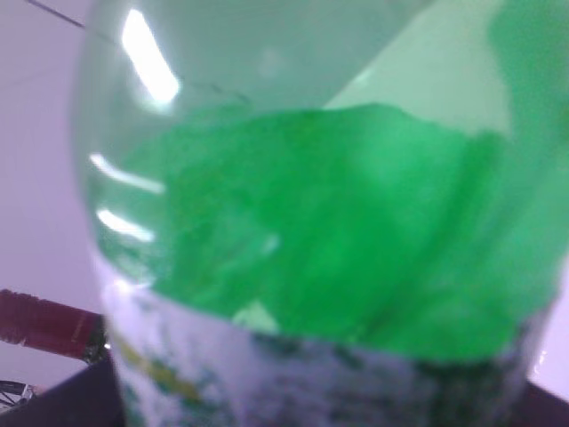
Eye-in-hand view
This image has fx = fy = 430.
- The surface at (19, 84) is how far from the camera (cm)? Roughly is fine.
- The camera is 39 centimeters from the surface at (19, 84).
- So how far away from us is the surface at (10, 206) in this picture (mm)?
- 438 millimeters, roughly.
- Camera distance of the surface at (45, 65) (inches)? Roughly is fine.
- It's about 15 inches away.
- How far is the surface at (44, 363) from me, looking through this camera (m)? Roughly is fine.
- About 0.52 meters from the camera.
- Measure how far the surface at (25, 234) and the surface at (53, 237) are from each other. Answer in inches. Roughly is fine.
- My estimate is 1 inch.
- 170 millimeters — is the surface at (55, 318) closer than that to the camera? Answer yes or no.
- No
